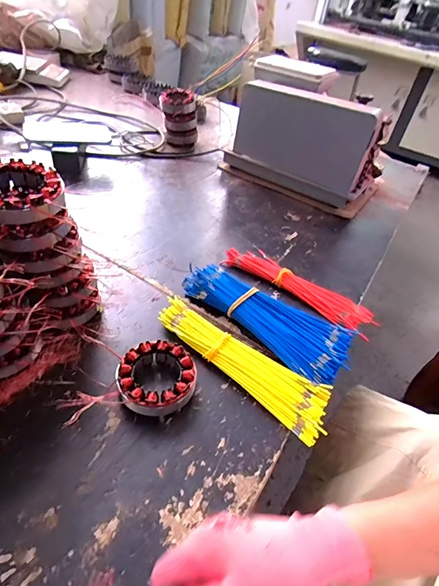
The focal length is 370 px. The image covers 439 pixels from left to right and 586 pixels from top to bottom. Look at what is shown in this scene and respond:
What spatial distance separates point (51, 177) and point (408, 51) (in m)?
2.298

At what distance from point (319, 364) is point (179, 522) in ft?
0.784

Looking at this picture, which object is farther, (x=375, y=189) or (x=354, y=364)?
(x=354, y=364)

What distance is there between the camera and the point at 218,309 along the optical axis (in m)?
0.524

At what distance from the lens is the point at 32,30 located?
4.253ft

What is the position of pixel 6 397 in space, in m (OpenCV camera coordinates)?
(-0.233, 0.114, 0.405)

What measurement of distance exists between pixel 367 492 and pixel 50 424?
0.356 metres

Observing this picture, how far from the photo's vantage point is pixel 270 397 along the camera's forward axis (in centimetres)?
42.6

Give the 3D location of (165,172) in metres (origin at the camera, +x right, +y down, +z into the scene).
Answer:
(-0.126, -0.278, 0.856)

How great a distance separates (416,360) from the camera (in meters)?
1.294

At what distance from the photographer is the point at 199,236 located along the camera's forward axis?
68.2cm

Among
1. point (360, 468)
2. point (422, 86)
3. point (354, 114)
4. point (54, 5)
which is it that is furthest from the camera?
point (422, 86)

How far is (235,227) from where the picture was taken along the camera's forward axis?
2.358ft

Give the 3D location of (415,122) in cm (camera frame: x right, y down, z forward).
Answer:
(128.1, -111.5, 241.5)

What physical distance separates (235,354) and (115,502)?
20.2cm

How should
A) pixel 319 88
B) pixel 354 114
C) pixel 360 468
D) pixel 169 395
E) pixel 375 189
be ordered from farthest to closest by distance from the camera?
pixel 375 189 > pixel 319 88 > pixel 354 114 > pixel 360 468 > pixel 169 395

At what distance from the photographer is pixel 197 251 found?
643 mm

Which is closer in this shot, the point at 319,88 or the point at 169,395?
the point at 169,395

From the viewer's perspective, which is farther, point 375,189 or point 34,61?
point 34,61

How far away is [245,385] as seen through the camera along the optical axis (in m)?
0.440

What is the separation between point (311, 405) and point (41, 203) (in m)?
0.357

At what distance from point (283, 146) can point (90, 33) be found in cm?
117.5

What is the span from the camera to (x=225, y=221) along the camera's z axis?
0.729m
